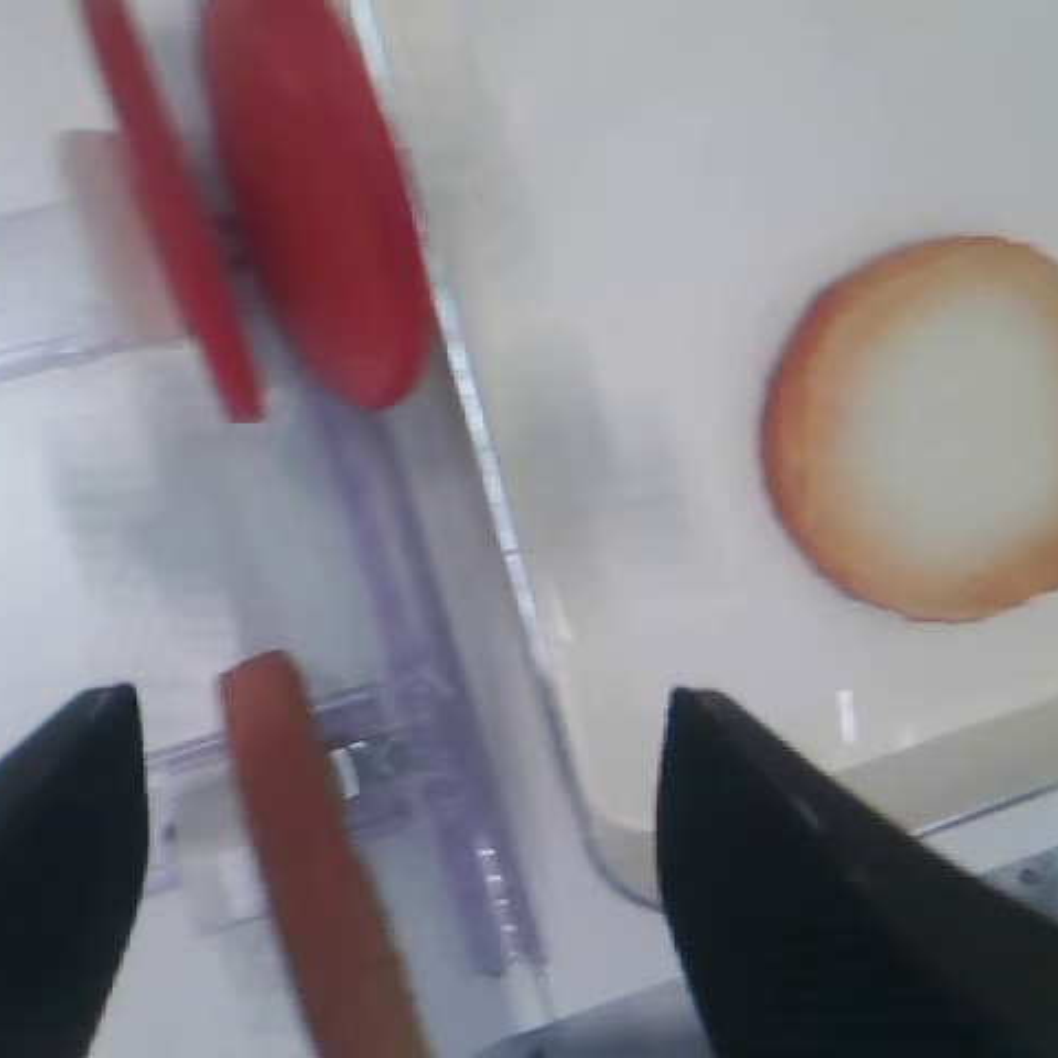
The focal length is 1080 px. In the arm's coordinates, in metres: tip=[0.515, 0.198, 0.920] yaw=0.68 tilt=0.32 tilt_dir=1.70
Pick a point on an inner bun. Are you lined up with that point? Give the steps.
Inner bun: pixel (931, 419)
Going straight down, the gripper lands at: (294, 537)
Error right in the image ≈ 0.168 m
Error up in the image ≈ 0.026 m
Image right, in the arm's axes = (cos(yaw), sin(yaw)) = (cos(0.68), sin(0.68)) = (0.778, 0.629)
Image up, in the arm's axes = (-sin(yaw), cos(yaw)) = (-0.629, 0.778)
Move = error right * image right + error up * image up = 0.168 * (0.778, 0.629) + 0.026 * (-0.629, 0.778) = (0.114, 0.126) m
New position = tip + move = (0.515, 0.198) + (0.114, 0.126) = (0.629, 0.324) m
Distance to move = sqrt(0.114^2 + 0.126^2) = 0.170 m
Lined up (within 0.02 m)? 0.170 >= 0.02, so no
